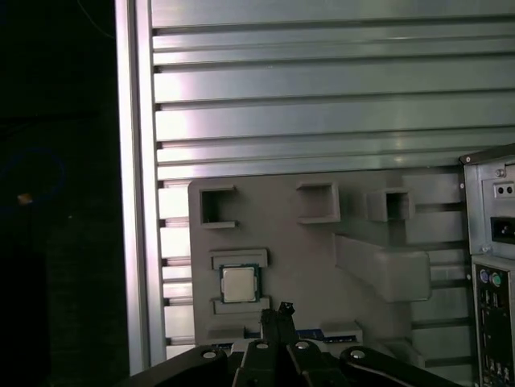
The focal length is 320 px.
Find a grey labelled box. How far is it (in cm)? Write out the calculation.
Pixel: (399, 277)
Edges: (376, 294), (386, 248)
Size in the image = sqrt((386 - 376)^2 + (294 - 248)^2) = 47 px
Real size: about 2.8 cm
Distance from the camera = focal length * real size / size in the image = 320 * 2.8 / 47 = 19.1 cm
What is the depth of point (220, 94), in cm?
33.2
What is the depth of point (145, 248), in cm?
32.8
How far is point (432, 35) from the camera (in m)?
0.336
